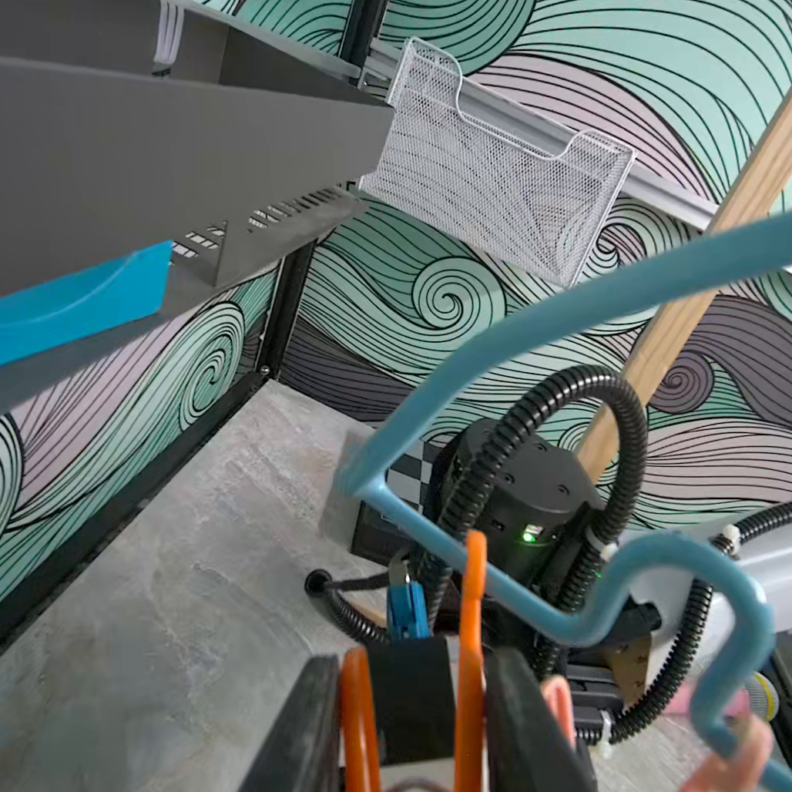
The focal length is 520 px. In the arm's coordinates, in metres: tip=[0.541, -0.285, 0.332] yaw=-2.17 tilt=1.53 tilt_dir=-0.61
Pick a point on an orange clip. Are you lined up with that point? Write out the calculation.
Orange clip: at (471, 669)
Going straight down, the gripper lands: below the picture
Offset right in the picture ≈ 0.010 m
Offset up in the picture ≈ 0.000 m
Picture right, in the arm's axes = (cos(yaw), sin(yaw)) = (cos(-2.17), sin(-2.17)) = (-0.564, -0.826)
Picture up, in the arm's axes = (-sin(yaw), cos(yaw)) = (0.826, -0.564)
Move = offset right × picture right + offset up × picture up = 0.010 × (-0.564, -0.826) + 0.000 × (0.826, -0.564) = (-0.006, -0.008) m
Goal = tip + move = (0.541, -0.285) + (-0.006, -0.008) = (0.535, -0.293) m
Distance to move = √((-0.006)² + (-0.008)²) = 0.010 m
Lined up (within 0.02 m)? 0.010 < 0.02, so yes
